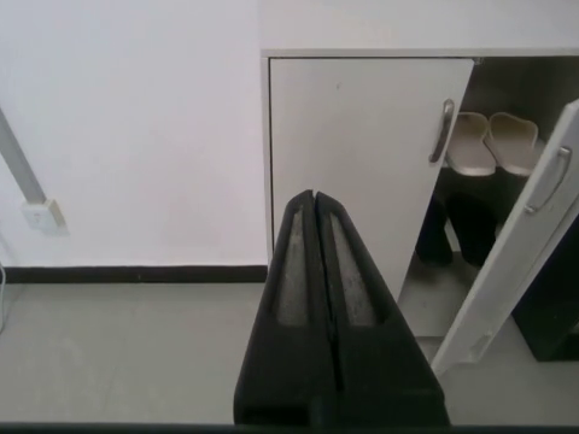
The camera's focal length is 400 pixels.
Operator: If I'm looking through this camera, how far away is the dark slippers @ (454, 223), in millimeters? Return JSON.
Robot: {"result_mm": 983}
Operator: If I'm looking through this camera, how far away is the surface at (148, 193), in millimeters? Return JSON.
Robot: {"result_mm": 1071}
Operator: If I'm looking through this camera, how far away is the surface at (465, 264), in millimeters? Return JSON.
Robot: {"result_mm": 1184}
Operator: If I'm looking through this camera, how far away is the surface at (52, 93), in millimeters? Return JSON.
Robot: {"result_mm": 879}
Operator: If I'm looking through this camera, how far away is the surface at (497, 352), in millimeters? Return JSON.
Robot: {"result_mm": 1165}
